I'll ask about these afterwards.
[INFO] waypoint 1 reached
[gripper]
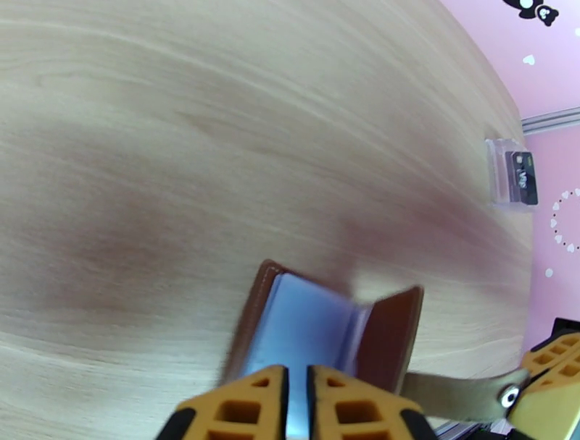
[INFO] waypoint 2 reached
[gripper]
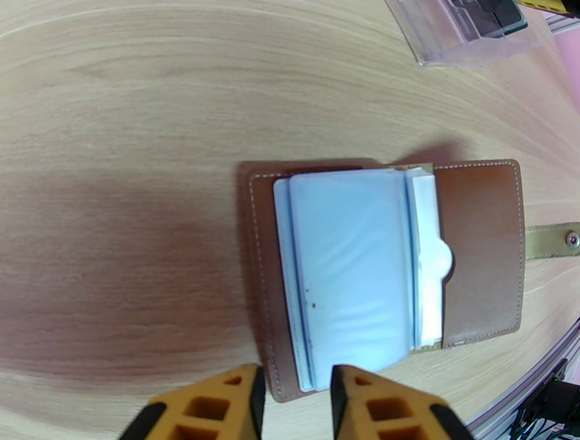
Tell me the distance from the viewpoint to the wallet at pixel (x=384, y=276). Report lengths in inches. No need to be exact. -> 5 in
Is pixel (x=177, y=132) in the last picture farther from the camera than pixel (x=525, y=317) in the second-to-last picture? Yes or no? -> No
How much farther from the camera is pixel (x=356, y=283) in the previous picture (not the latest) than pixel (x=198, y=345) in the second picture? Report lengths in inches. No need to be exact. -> 4 in
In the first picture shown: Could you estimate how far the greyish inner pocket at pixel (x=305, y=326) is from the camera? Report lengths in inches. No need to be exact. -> 7 in
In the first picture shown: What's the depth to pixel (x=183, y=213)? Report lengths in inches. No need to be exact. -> 6 in
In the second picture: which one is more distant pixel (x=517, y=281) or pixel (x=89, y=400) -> Pixel (x=517, y=281)
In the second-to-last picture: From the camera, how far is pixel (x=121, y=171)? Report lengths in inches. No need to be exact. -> 5 in
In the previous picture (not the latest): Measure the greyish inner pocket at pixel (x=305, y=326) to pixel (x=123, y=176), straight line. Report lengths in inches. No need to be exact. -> 5 in
